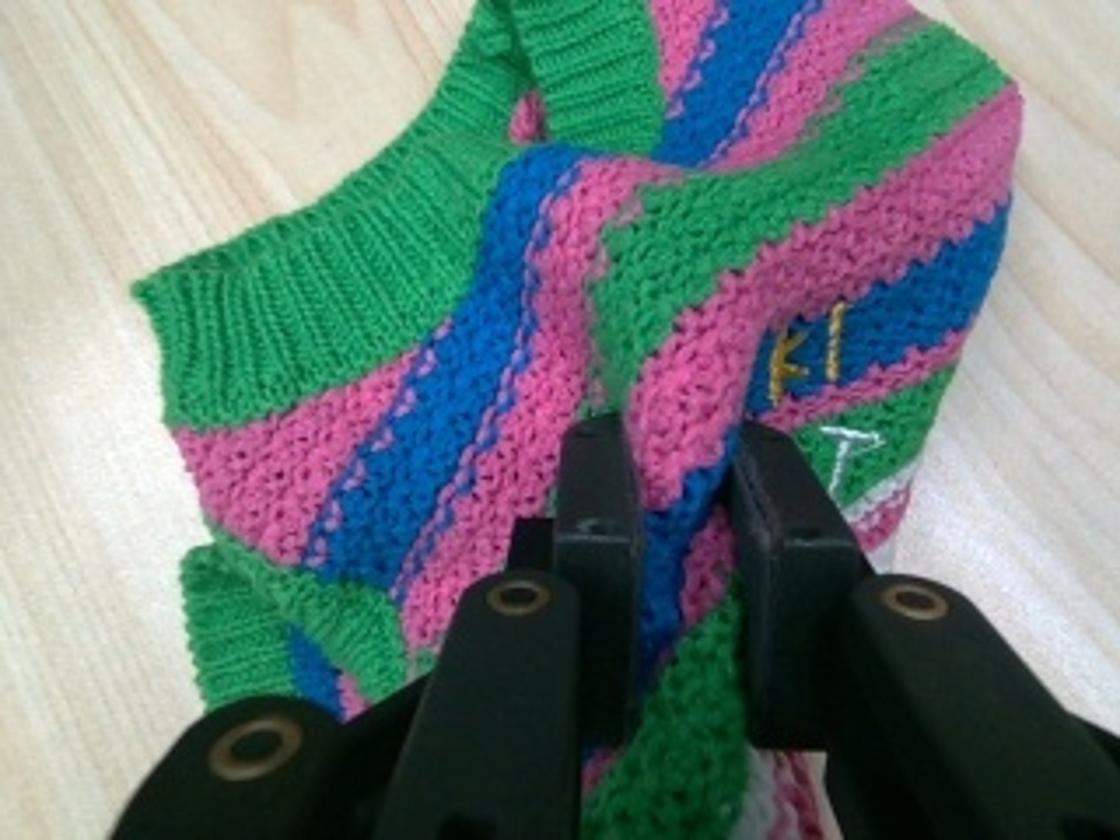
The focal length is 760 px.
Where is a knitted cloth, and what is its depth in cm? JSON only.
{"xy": [670, 229], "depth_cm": 9.5}
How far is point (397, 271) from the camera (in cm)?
13.1
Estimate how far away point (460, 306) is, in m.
0.125
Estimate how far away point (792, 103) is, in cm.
12.3
